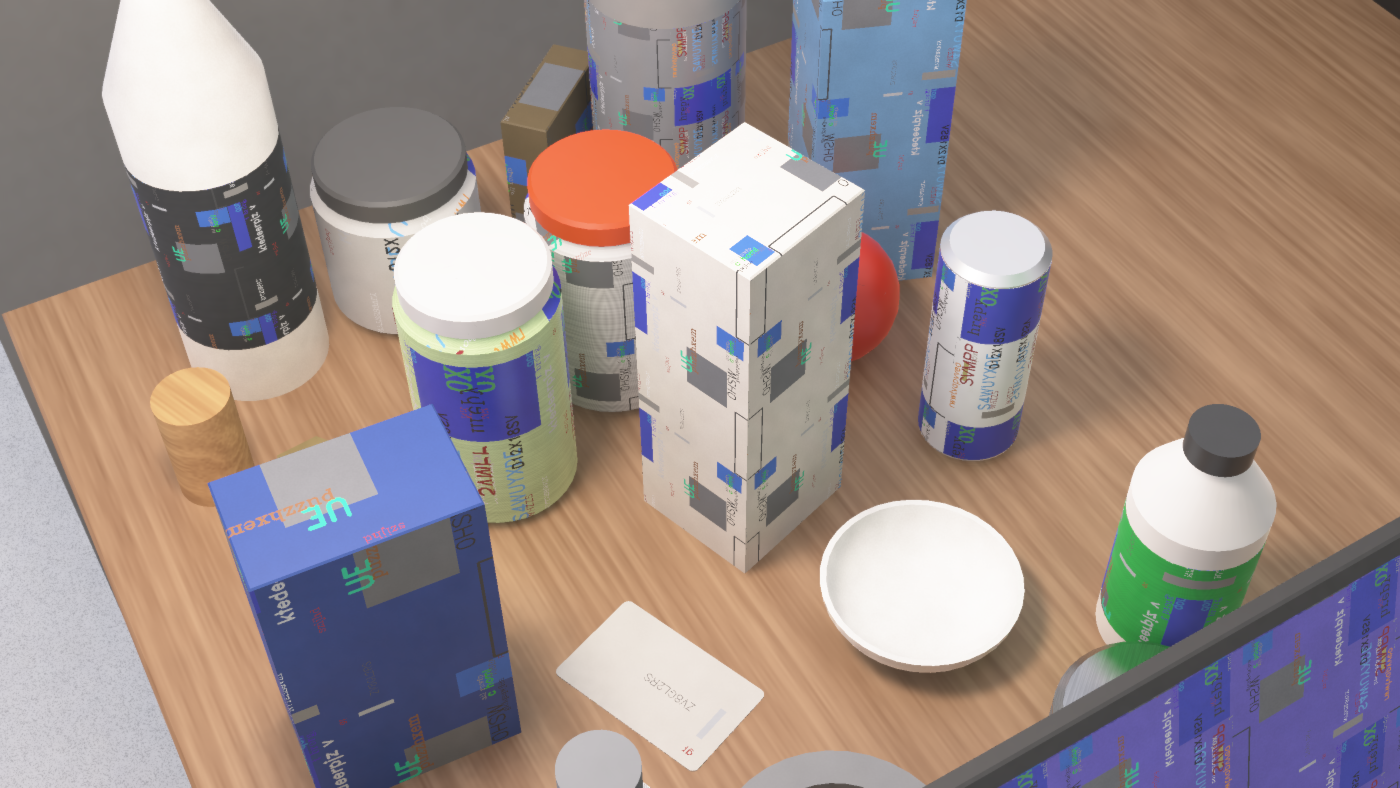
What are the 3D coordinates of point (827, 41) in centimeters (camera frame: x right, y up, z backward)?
(6.3, 17.5, -86.0)

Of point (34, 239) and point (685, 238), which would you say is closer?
point (685, 238)

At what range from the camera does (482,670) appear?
0.75m

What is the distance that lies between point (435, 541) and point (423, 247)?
0.18m

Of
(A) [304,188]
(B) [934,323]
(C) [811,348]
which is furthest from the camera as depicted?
(A) [304,188]

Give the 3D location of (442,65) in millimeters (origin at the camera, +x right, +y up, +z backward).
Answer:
(-178, 227, -1195)

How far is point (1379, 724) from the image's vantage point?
64.0cm

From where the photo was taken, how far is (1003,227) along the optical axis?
32.56 inches

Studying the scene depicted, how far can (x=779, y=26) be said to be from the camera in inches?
52.42

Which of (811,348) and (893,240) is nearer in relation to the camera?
(811,348)

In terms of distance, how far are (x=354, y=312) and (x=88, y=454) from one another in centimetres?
15.9

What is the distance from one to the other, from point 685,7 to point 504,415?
0.784ft

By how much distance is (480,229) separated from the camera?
31.76 inches

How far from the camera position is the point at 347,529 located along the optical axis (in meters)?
0.66

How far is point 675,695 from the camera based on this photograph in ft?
2.65

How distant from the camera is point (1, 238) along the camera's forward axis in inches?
43.74

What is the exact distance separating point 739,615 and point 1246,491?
0.807 ft
